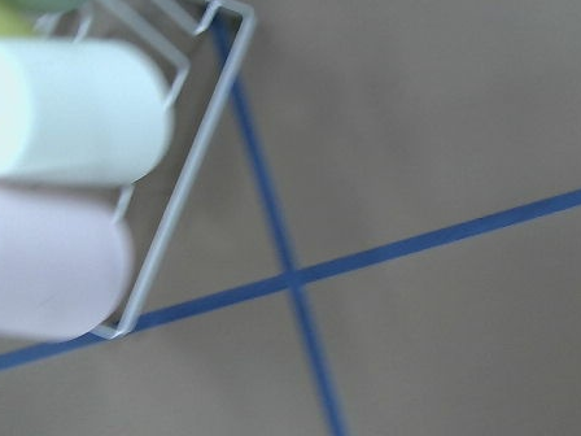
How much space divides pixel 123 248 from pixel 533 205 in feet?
0.77

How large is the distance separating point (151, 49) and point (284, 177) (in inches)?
4.65

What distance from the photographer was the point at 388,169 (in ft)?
1.20

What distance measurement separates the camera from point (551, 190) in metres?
0.35

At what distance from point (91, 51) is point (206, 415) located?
0.22 metres

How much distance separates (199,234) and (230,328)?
6.1cm

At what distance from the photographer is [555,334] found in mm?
344

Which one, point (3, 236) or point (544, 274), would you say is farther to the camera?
point (544, 274)

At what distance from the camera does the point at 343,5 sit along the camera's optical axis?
0.38 metres

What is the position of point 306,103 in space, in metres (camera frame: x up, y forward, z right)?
(0.071, 0.375, 0.010)

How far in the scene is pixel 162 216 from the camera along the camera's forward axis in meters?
0.38

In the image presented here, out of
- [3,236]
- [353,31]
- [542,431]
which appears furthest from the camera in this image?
[353,31]

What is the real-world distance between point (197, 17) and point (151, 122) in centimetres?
15.0

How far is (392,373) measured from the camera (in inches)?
13.92

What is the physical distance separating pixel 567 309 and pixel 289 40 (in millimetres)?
235

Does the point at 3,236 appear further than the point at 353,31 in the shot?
No

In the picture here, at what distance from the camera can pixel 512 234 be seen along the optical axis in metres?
0.35

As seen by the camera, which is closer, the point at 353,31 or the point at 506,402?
the point at 506,402

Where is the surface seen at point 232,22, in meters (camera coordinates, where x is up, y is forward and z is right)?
(0.123, 0.383, -0.036)

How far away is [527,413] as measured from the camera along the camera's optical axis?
342 millimetres

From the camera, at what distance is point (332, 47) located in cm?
37.6

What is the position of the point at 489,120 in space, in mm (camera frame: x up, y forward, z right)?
(60, 360, 122)

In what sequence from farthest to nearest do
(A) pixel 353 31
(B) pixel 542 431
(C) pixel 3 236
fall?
1. (A) pixel 353 31
2. (B) pixel 542 431
3. (C) pixel 3 236
